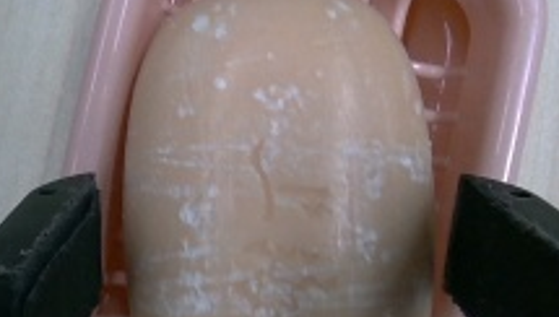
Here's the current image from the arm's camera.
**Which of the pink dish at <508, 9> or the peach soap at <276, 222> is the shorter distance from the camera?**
peach soap

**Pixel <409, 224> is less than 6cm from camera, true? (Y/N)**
N

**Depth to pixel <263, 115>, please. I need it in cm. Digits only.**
8.0

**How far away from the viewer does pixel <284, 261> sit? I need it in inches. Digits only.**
3.1

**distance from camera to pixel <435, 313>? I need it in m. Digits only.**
0.101

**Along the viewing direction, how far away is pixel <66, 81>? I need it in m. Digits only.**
0.135

